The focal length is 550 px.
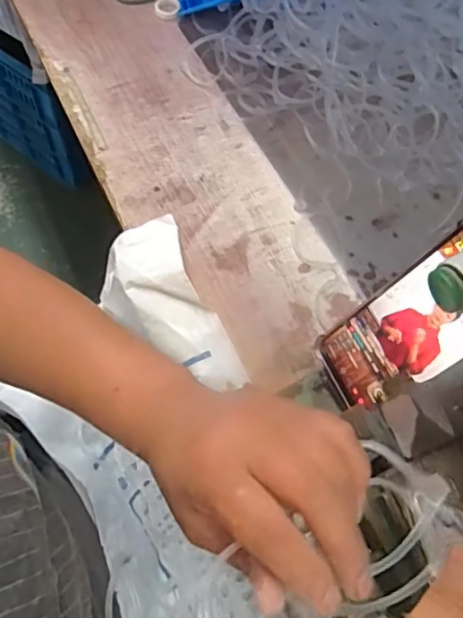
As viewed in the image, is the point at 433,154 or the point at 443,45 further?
the point at 433,154

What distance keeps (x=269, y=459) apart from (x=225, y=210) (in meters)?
0.366

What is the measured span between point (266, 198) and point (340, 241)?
0.300 ft

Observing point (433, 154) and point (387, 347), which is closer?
point (387, 347)

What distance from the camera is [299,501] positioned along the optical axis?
0.241 metres

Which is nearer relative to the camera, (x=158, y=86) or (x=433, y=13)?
(x=433, y=13)

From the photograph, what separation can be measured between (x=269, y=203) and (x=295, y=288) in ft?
0.328

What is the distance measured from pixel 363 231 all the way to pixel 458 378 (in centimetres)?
29.5

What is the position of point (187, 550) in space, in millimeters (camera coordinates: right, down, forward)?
(-42, 222, 575)

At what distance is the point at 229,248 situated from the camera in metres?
0.555

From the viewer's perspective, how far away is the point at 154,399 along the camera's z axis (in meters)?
0.315

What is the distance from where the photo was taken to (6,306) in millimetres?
340

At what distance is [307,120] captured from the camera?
0.629 meters

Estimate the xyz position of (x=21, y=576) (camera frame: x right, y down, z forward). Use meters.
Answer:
(-0.098, 0.121, 0.285)

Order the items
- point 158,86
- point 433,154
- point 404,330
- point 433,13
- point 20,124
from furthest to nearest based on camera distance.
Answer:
point 20,124 → point 158,86 → point 433,154 → point 433,13 → point 404,330

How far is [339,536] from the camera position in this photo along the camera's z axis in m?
0.242

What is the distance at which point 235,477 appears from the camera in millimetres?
245

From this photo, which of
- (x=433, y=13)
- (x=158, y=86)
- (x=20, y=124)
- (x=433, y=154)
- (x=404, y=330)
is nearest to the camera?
(x=404, y=330)

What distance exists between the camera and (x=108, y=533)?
0.517m

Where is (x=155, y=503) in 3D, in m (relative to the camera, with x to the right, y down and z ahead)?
(-0.076, 0.189, 0.599)

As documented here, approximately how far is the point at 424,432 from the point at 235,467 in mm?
109

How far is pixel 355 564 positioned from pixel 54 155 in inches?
50.65

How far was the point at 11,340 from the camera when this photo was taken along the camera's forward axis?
34.0cm
